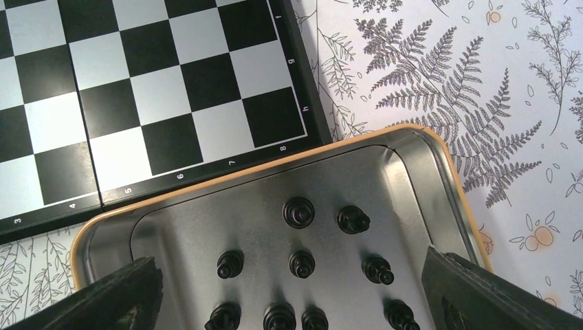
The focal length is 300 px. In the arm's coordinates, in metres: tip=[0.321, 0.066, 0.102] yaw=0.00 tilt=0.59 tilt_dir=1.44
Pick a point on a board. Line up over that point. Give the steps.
Board: at (158, 82)
Going straight down, the gripper lands at: (288, 242)
Gap right in the image ≈ -0.080 m
Gap up in the image ≈ 0.098 m
Image right, in the arm's axes = (cos(yaw), sin(yaw)) = (cos(0.00), sin(0.00)) = (1.000, 0.000)
Image up, in the arm's axes = (-sin(yaw), cos(yaw)) = (0.000, 1.000)
Move = gap right * image right + gap up * image up = -0.080 * (1.000, 0.000) + 0.098 * (0.000, 1.000) = (-0.080, 0.098) m
Goal = tip + move = (0.321, 0.066) + (-0.080, 0.098) = (0.241, 0.164) m
Length of the move = sqrt((-0.080)^2 + 0.098^2) = 0.127 m
Already lined up (within 0.02 m)? 0.127 >= 0.02, so no
